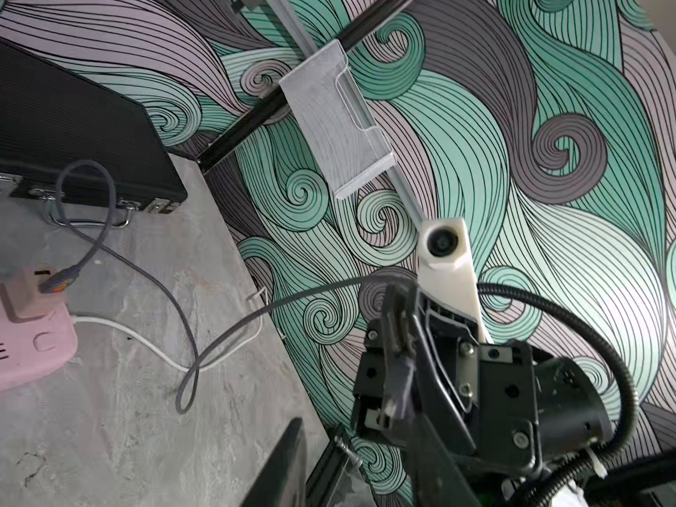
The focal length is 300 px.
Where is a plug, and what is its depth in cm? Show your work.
Position in the image: (28, 303)
Opposite edges: (24, 268), (40, 316)
Size in pixels = √((40 − 24)² + (316 − 268)²) = 51 px
Real size ≈ 4.8 cm
Distance = focal length × real size ÷ size in pixels = 300 × 4.8 ÷ 51 = 28.2 cm
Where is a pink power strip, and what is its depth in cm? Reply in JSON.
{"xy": [22, 353], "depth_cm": 29.0}
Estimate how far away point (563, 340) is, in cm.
61.4
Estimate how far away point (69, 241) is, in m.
0.406
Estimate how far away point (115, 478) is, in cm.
32.8
